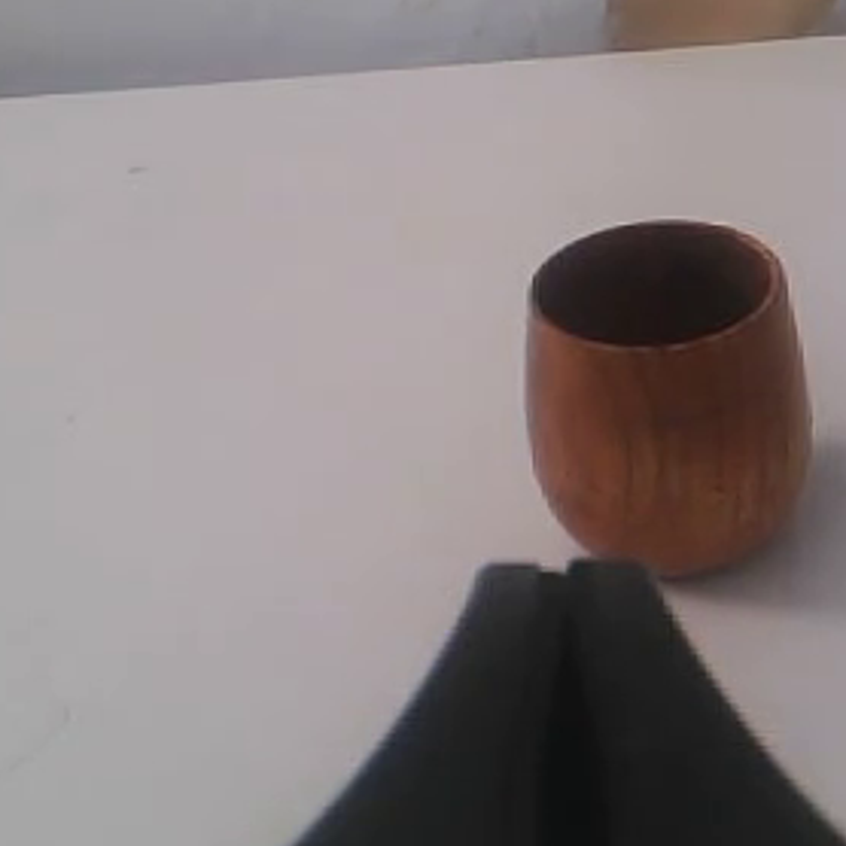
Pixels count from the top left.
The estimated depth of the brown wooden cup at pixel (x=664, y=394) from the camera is 35.9 cm.
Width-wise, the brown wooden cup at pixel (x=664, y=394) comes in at 7.1 cm.
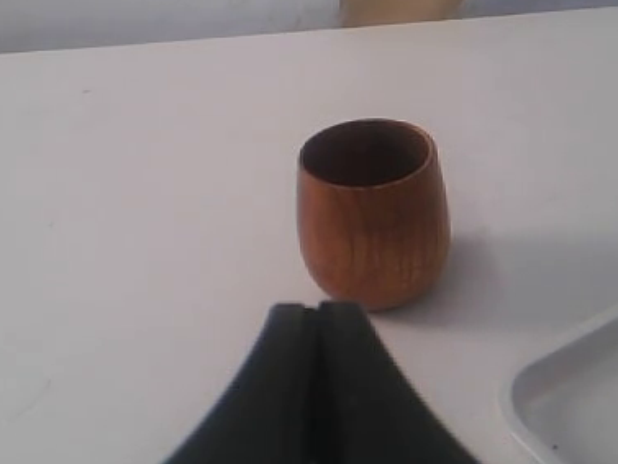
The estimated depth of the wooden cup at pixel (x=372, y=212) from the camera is 35.9 cm.
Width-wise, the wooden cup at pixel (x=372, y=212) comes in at 7.2 cm.
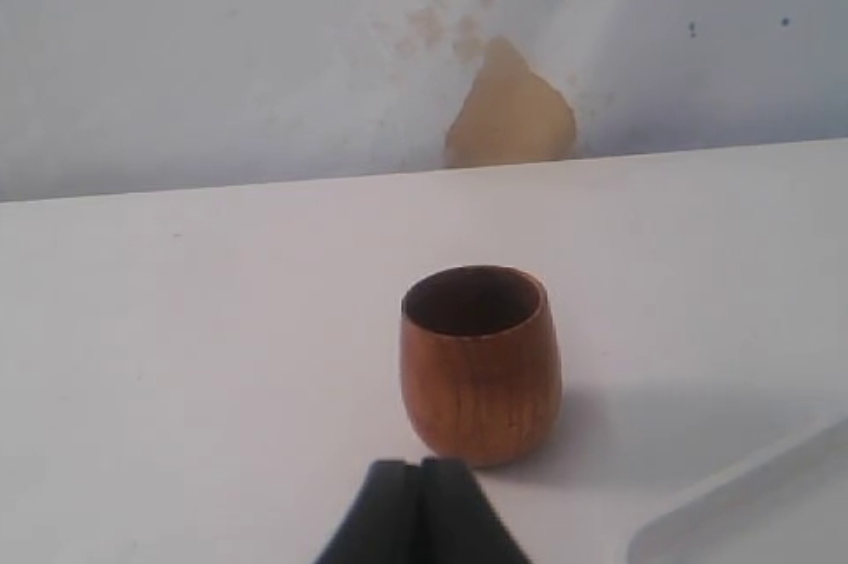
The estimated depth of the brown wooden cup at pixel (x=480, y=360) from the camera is 35.9 cm.
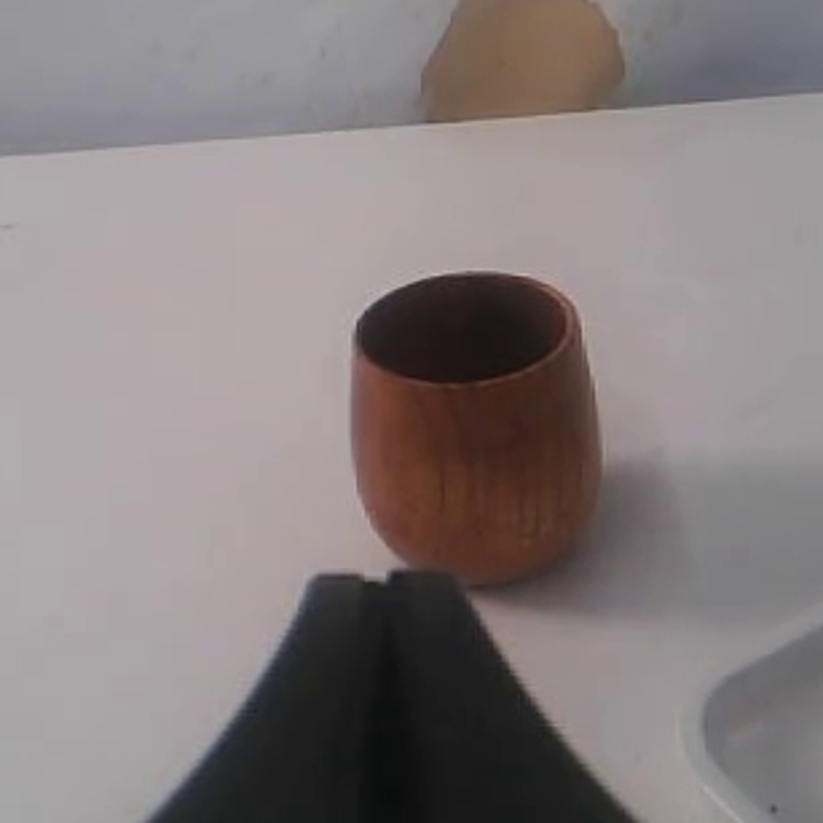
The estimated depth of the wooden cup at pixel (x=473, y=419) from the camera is 35.9 cm.
